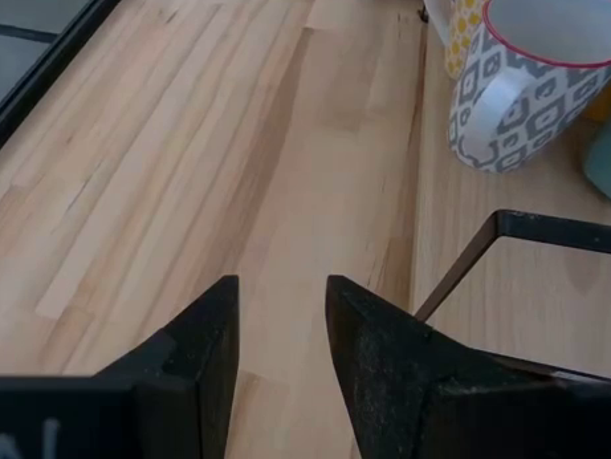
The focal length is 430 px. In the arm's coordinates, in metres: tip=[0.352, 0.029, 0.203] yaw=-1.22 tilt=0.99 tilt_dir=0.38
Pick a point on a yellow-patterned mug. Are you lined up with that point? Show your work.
Yellow-patterned mug: at (460, 8)
Going straight down, the gripper lands at: (283, 445)
Offset right in the picture: about 0.153 m
Offset up in the picture: about 0.288 m
Picture right, in the arm's axes = (cos(yaw), sin(yaw)) = (cos(-1.22), sin(-1.22)) = (0.344, -0.939)
Picture up, in the arm's axes = (-sin(yaw), cos(yaw)) = (0.939, 0.344)
Move = offset right * picture right + offset up * picture up = 0.153 * (0.344, -0.939) + 0.288 * (0.939, 0.344) = (0.323, -0.045) m
New position = tip + move = (0.352, 0.029) + (0.323, -0.045) = (0.675, -0.016) m
Distance to move = sqrt(0.323^2 + (-0.045)^2) = 0.326 m
Lined up (within 0.02 m)? 0.326 >= 0.02, so no
